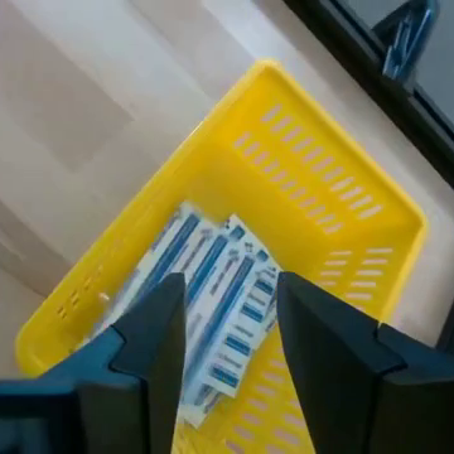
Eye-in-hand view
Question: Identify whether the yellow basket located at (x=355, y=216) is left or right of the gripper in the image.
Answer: Right

